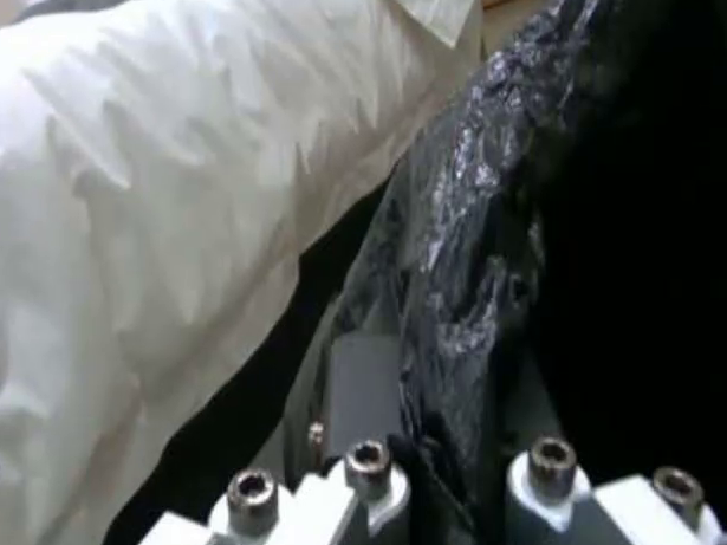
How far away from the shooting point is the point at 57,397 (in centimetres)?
37.8

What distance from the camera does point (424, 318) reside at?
10.5cm

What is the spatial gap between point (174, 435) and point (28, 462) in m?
0.145

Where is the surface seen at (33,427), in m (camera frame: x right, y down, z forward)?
(-0.212, 0.075, 0.365)

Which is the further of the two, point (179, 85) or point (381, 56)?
point (381, 56)

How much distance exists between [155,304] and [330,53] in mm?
387

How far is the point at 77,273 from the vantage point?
0.400 metres

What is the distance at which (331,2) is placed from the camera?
0.795m

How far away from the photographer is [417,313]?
0.106 meters

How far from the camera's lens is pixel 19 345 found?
0.367 metres

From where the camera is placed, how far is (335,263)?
75.6cm

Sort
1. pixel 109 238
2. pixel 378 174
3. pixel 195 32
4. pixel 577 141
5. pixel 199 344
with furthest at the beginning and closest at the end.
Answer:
pixel 378 174
pixel 195 32
pixel 199 344
pixel 109 238
pixel 577 141

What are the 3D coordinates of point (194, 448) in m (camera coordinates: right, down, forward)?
(-0.156, 0.122, 0.523)

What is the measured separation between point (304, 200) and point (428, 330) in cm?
52.8

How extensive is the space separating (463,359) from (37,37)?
46.0 cm

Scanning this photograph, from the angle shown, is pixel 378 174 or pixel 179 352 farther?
pixel 378 174

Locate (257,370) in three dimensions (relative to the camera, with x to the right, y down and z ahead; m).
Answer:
(-0.114, 0.079, 0.614)

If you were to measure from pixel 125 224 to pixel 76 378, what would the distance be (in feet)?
0.310

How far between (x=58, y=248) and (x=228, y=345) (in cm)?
16.7

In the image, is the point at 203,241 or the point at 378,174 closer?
the point at 203,241

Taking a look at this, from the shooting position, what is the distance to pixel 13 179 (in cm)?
37.6

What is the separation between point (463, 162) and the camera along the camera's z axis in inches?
4.54

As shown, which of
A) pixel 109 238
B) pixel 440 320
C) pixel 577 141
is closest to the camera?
pixel 440 320
